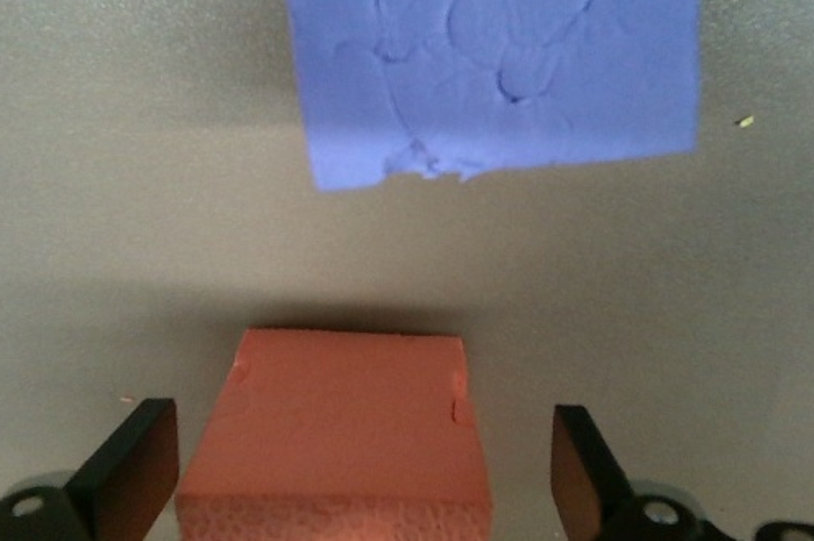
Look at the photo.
Operator: Where does the orange block near (342, 441) sit laterally compared with the fingertips in meters?
Robot: left: 0.003 m
